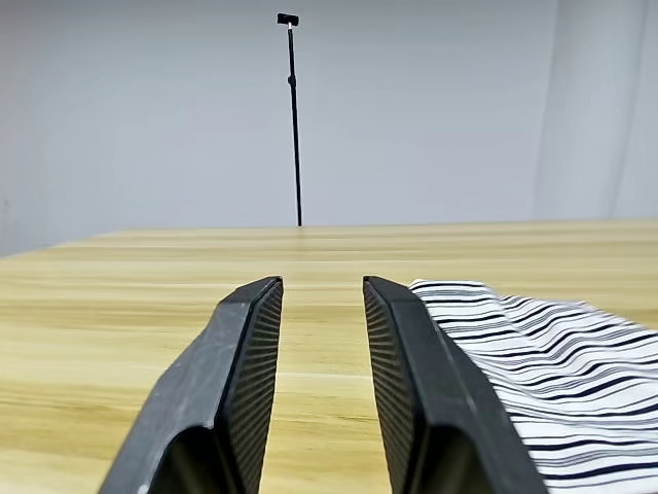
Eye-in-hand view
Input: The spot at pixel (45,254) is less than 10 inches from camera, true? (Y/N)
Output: N
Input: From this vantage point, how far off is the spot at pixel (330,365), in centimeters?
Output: 24.8
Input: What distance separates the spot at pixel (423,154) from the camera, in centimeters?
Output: 140.2
